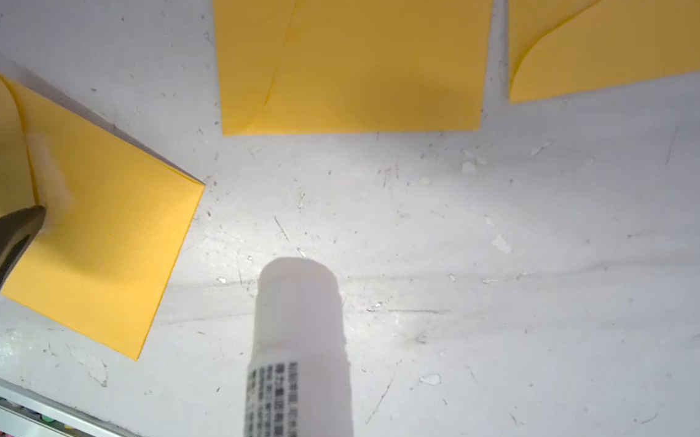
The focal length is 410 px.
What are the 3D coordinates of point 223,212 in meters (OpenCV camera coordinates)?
(-0.063, -0.003, 0.198)

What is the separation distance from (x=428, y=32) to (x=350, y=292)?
10.9cm

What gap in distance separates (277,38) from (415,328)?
0.139m

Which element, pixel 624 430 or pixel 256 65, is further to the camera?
pixel 624 430

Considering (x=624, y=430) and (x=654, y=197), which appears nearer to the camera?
(x=654, y=197)

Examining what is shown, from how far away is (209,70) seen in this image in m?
0.183

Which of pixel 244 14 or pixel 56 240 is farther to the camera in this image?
pixel 56 240

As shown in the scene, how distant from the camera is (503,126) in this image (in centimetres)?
18.5

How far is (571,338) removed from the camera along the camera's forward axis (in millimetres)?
205

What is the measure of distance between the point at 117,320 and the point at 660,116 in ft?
0.872

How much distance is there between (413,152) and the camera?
0.618 feet

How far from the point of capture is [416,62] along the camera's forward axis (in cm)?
18.0

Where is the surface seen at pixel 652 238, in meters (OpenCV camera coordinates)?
(0.125, 0.010, 0.193)

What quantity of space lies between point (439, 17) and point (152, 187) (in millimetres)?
144

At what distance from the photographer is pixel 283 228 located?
0.199 m

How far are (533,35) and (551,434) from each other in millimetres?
176

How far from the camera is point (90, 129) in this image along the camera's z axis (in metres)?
0.190

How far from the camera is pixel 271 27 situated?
0.583 feet

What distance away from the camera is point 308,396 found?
0.269 feet

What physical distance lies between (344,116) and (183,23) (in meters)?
0.078

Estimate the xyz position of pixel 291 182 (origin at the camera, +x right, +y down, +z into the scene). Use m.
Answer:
(-0.028, -0.015, 0.193)
